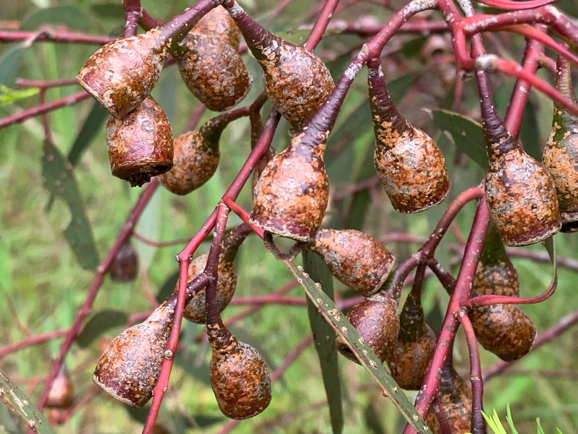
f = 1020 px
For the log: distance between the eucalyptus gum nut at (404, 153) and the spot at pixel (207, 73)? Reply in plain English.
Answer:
Somewhere around 4.2 cm.
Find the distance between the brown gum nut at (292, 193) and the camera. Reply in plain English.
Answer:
It's roughly 17.3 cm from the lens.
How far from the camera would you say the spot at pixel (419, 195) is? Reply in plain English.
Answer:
Roughly 18.7 cm from the viewpoint.
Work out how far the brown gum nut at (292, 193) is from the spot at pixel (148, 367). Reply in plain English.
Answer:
approx 4.2 cm
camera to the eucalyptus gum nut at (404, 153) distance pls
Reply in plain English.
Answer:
The depth is 18.4 cm.
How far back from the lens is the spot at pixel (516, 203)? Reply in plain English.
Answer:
The spot at pixel (516, 203) sits about 18.2 cm away.
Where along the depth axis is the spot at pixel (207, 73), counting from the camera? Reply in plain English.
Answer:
Looks like 19.7 cm.
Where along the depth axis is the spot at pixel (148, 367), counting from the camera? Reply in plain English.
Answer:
18.4 cm from the camera.
